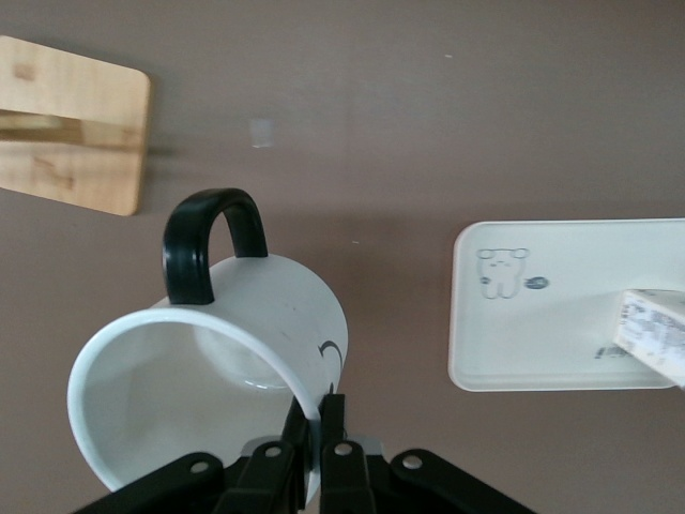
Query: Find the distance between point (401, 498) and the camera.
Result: Approx. 106 mm.
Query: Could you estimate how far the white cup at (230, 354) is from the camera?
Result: Approx. 225 mm.
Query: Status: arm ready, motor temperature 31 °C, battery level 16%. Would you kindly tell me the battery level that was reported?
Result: The battery level is 16%.
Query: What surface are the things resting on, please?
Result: A plain brownish-grey surface
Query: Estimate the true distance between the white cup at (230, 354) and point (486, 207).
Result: Approx. 354 mm.
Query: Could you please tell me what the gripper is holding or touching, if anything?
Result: It appears to be gripping the rim of a white mug.
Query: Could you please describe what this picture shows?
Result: A black gripper is at a white mug with a black handle, with a wooden object at the upper left and a white tray with a bear drawing and a small white block-like item on the right.
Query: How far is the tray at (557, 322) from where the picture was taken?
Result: Approx. 510 mm.
